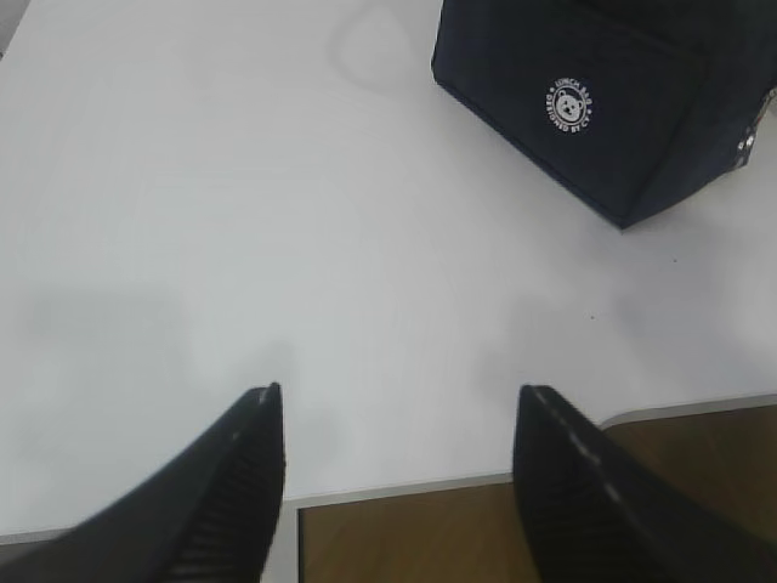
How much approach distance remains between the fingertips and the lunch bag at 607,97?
~246 millimetres.
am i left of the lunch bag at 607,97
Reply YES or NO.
YES.
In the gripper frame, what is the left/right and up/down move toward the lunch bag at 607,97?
Right by 117 millimetres / up by 43 millimetres.
